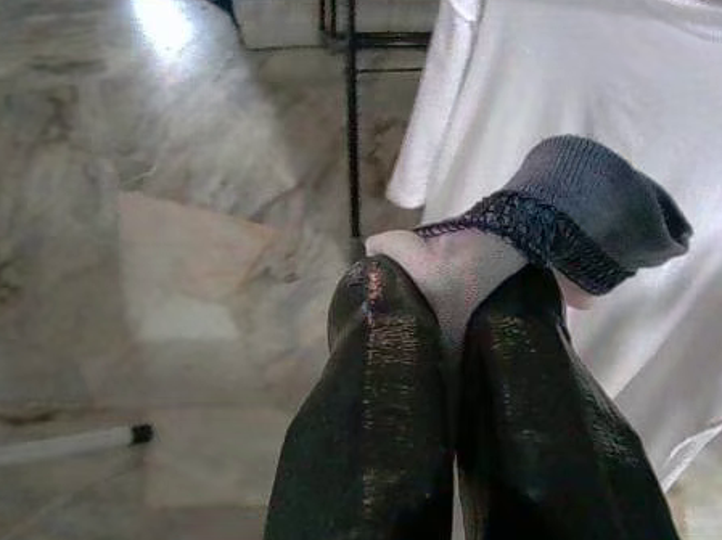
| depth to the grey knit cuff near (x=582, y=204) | 8.2 centimetres |
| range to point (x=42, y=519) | 83.1 centimetres |
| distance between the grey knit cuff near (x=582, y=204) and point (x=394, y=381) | 3.7 centimetres |
